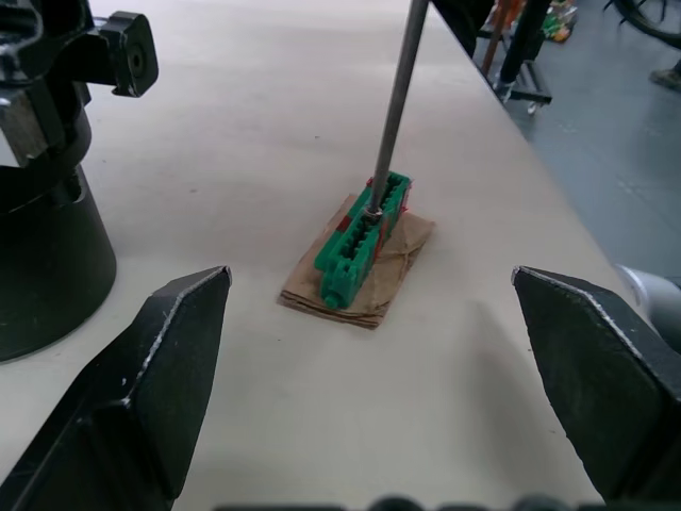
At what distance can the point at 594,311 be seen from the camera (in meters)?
0.071

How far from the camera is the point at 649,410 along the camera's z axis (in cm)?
5.8

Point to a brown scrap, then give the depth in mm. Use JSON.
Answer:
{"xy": [396, 280], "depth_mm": 122}

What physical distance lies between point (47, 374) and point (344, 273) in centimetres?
7.5

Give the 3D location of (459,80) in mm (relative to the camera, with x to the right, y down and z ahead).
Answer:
(74, -103, 243)

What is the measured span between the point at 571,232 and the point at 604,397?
96 mm

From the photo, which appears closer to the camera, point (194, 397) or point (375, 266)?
point (194, 397)

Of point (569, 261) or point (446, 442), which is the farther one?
point (569, 261)

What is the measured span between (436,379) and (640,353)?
0.165ft

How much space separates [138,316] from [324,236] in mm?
73

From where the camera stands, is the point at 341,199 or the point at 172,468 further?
the point at 341,199

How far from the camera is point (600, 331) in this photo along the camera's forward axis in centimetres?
6.9

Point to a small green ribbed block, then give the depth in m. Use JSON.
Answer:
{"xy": [364, 240], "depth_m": 0.113}

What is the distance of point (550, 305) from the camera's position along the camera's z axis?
8.6 cm

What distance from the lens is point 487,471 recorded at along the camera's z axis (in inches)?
3.51

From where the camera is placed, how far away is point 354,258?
110mm

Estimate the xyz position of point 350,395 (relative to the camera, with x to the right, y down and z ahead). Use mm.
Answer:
(3, 35, 100)

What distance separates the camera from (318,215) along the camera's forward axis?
0.142 meters

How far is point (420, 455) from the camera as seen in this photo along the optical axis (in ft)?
0.301
